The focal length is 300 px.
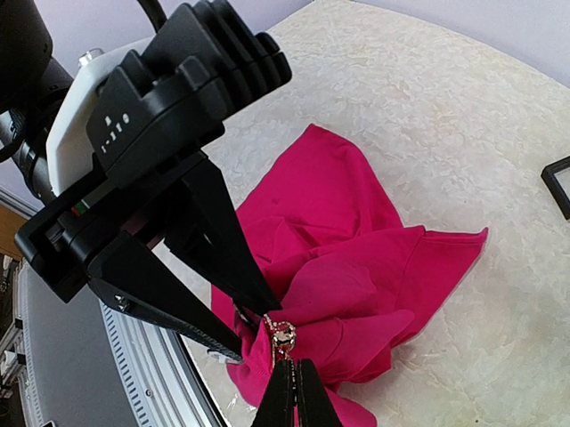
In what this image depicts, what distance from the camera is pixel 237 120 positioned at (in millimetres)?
547

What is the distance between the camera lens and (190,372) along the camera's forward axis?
35.3cm

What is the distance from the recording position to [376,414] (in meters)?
0.26

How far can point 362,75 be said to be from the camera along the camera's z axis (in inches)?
18.91

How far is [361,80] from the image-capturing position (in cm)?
47.6

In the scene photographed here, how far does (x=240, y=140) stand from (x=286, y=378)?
478mm

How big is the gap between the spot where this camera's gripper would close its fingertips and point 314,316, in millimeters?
47

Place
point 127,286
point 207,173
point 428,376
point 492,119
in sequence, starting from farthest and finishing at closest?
point 492,119 > point 428,376 > point 207,173 > point 127,286

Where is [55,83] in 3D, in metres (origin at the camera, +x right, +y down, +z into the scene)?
(-0.111, -0.063, 0.107)

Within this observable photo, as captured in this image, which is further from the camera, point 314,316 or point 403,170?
point 403,170

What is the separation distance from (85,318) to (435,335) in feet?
1.93

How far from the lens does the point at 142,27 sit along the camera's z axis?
55.7 cm

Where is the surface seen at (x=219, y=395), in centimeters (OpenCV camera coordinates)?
(-8.4, 22.5, 32.5)

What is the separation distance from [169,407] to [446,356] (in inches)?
14.01

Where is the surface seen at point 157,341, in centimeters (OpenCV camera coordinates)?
(-19.2, 18.8, 39.4)

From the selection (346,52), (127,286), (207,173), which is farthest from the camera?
(346,52)

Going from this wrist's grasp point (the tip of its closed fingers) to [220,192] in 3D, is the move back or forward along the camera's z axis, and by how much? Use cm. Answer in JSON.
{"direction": "forward", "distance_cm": 4.2}

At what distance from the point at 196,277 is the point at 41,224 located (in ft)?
1.15

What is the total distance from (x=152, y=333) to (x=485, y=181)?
507 millimetres

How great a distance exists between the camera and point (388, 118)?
418 millimetres

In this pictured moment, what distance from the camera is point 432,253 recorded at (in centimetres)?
28.6

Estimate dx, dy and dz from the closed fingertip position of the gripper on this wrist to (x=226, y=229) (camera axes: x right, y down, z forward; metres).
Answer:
(-0.028, -0.046, 0.040)

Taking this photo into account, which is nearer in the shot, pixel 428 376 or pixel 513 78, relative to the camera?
pixel 428 376

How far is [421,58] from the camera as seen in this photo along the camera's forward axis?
451 millimetres

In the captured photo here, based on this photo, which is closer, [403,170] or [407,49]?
[403,170]

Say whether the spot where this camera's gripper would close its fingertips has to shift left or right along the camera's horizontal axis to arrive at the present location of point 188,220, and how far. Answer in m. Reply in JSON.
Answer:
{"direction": "left", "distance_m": 0.048}

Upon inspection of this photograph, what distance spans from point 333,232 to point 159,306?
0.898 ft
